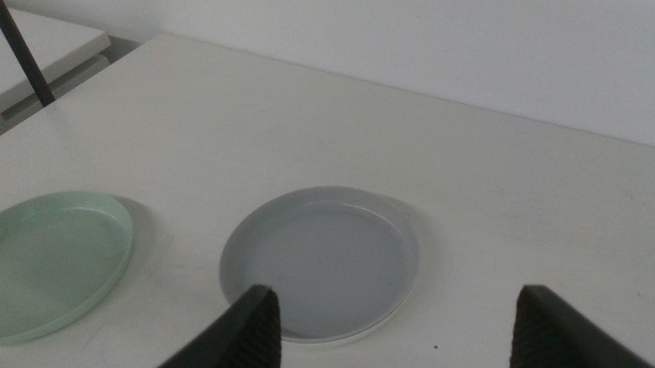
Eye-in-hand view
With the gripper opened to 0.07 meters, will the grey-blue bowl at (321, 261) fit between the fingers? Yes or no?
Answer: No
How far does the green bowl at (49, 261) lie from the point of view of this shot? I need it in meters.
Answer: ~0.563 meters
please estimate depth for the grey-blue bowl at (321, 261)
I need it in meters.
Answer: ~0.528 meters
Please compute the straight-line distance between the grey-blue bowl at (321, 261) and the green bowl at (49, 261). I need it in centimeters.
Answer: ~27.8 centimeters
